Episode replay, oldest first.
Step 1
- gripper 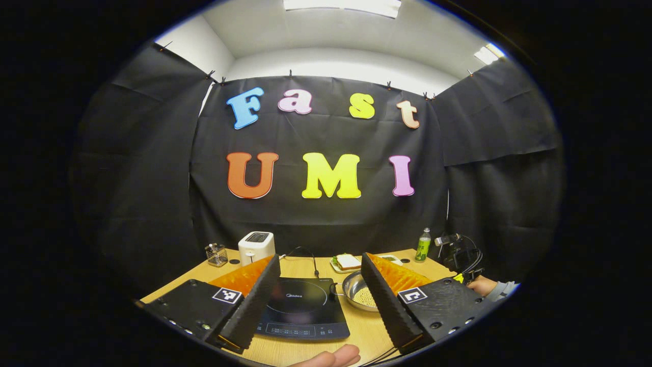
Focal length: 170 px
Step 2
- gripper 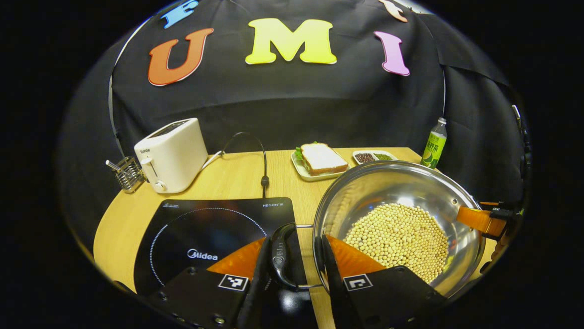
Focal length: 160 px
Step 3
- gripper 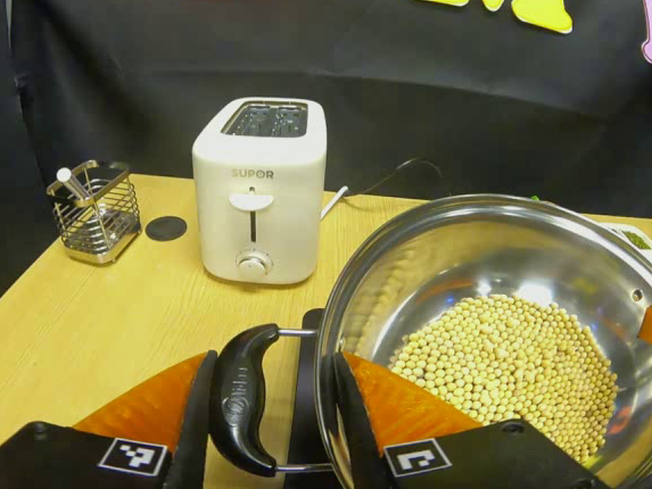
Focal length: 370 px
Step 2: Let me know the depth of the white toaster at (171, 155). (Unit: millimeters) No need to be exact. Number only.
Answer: 279
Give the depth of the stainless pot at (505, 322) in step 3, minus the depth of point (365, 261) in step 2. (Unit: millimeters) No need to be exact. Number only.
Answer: 147
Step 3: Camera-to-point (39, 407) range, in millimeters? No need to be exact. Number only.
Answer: 189
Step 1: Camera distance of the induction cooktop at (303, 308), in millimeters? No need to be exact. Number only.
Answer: 313
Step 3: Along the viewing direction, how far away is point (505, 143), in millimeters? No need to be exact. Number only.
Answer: 577
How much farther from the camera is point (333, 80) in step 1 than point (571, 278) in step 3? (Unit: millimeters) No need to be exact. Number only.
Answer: 745
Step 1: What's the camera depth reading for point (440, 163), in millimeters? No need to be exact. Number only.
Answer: 960
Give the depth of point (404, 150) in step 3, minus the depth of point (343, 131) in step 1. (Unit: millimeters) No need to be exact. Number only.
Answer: -370
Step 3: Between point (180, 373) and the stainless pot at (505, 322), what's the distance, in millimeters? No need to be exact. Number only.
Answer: 207
